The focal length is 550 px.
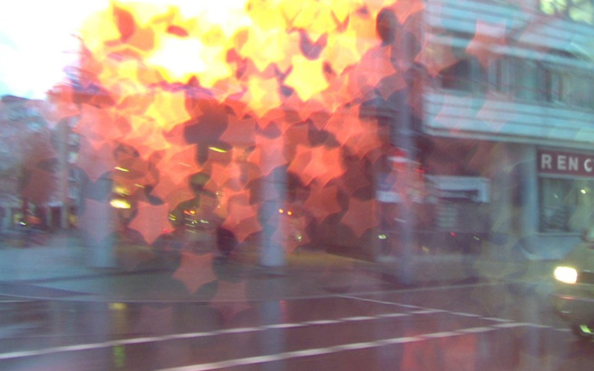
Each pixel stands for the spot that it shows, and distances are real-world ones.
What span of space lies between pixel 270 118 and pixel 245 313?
7107 millimetres

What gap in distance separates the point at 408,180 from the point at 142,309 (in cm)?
778

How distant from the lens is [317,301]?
11.4 metres

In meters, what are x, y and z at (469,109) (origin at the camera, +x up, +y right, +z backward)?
(2.49, 5.86, -18.24)

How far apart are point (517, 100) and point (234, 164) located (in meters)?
12.6

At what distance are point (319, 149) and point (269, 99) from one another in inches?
281

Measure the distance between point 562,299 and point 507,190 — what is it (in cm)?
1427

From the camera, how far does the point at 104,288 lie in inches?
519

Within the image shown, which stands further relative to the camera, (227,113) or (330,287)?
(227,113)

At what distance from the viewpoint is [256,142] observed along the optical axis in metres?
18.1

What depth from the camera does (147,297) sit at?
475 inches

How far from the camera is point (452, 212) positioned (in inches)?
804

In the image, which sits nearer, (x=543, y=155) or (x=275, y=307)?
(x=275, y=307)

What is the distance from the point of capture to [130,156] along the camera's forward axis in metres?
22.5

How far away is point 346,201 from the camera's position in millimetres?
21868

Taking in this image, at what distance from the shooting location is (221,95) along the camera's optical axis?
694 inches

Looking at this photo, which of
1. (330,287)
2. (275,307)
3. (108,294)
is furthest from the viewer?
(275,307)

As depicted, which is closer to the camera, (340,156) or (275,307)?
(275,307)

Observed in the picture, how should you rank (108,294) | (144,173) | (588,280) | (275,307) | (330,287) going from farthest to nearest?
1. (144,173)
2. (275,307)
3. (330,287)
4. (108,294)
5. (588,280)

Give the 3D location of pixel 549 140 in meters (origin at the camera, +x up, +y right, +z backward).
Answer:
(1.59, 9.25, -19.55)

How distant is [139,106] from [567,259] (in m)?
13.6

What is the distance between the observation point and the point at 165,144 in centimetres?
1866

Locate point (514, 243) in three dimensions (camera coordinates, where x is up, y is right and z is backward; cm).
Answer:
(-210, 817, -1994)
